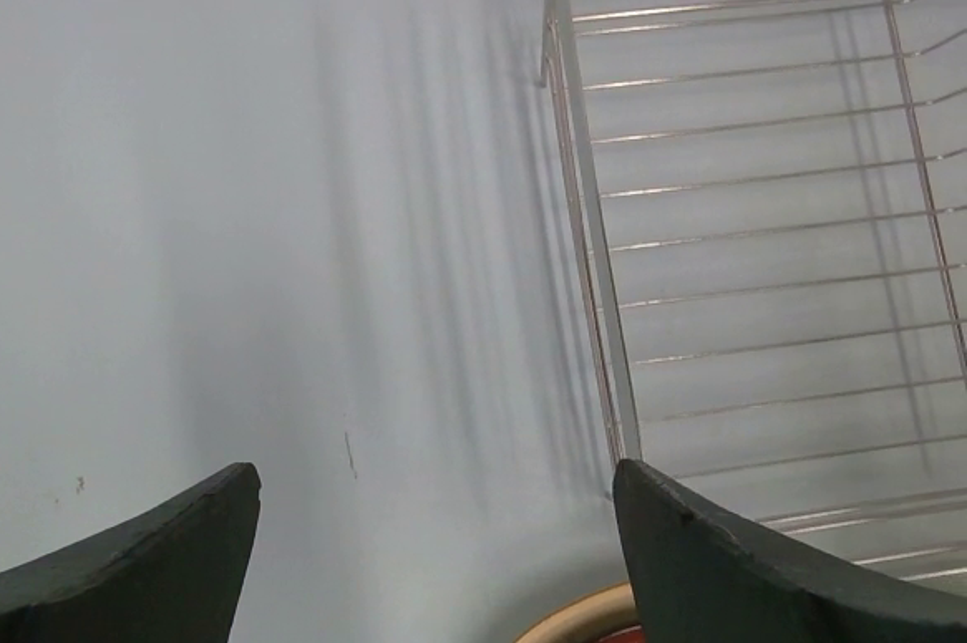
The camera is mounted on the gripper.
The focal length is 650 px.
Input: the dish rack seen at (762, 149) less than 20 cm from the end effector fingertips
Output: No.
